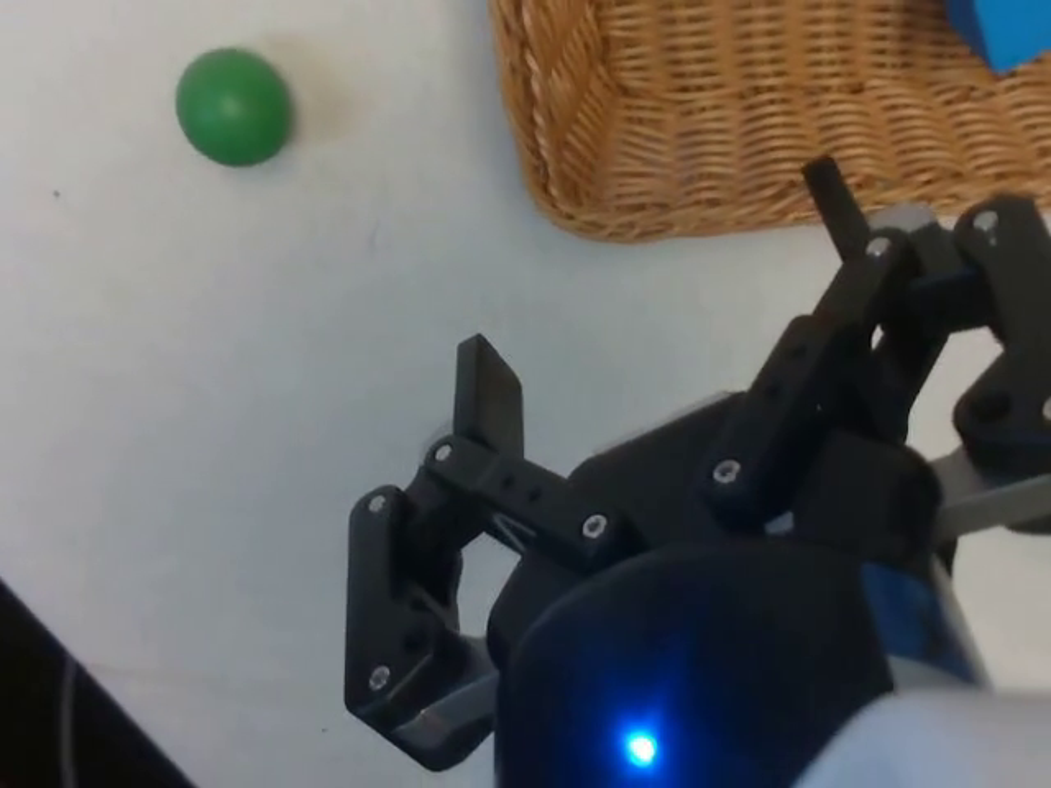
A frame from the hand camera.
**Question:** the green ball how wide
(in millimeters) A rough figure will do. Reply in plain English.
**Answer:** 43 mm or so.

